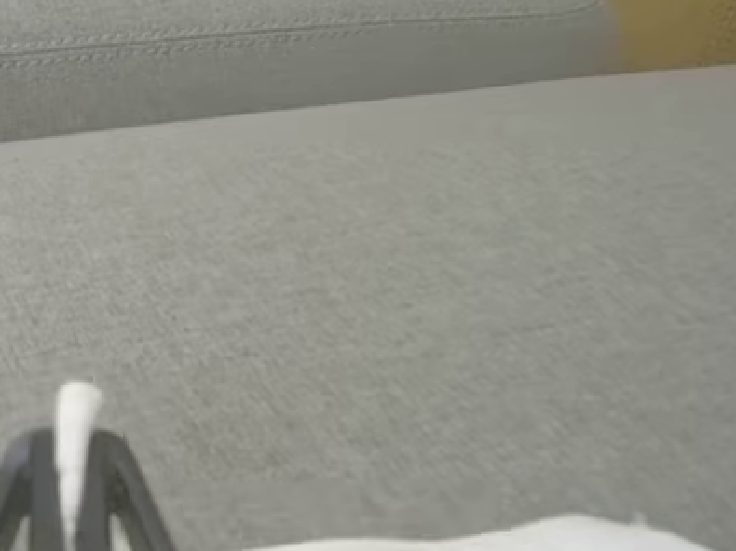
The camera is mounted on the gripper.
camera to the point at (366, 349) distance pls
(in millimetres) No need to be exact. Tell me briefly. The depth at the point at (366, 349) is 211 mm.
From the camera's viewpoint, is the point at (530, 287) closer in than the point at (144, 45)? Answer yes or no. Yes
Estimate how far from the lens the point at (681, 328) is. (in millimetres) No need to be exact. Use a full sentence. Measured from the camera, the point at (681, 328) is 244 mm away.
